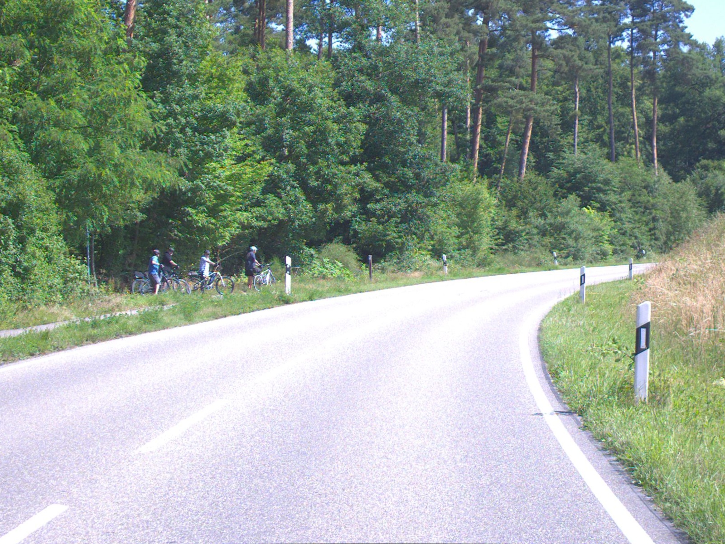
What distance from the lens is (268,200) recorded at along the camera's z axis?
66948 millimetres

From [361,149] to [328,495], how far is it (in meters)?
62.3

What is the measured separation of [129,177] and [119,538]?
32.6m

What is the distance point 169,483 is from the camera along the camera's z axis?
9698mm

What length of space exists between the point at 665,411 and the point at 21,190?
77.8 ft

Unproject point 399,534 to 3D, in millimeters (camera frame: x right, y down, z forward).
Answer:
(196, 1387, 8254)

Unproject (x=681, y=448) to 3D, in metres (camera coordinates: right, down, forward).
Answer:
(2.11, 1.15, 10.25)

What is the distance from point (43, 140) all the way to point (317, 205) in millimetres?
26637

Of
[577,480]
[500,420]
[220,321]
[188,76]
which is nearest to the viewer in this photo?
[577,480]

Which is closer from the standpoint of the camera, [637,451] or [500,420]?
[637,451]

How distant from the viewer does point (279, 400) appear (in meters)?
14.9

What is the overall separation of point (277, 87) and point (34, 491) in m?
60.0

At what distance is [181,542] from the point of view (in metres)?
7.94

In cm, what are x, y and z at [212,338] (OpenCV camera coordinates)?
(-231, 101, 2389)

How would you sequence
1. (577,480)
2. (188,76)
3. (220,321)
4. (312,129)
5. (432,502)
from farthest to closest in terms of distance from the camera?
(312,129)
(188,76)
(220,321)
(577,480)
(432,502)

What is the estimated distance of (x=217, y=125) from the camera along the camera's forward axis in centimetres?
5785

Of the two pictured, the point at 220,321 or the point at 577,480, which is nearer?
the point at 577,480

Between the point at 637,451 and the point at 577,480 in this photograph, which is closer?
the point at 577,480

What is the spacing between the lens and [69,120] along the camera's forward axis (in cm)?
4022

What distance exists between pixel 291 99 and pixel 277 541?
6048 centimetres

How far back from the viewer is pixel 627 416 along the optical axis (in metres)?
12.9

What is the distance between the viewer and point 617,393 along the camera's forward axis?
1456cm

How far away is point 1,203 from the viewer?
29911 millimetres
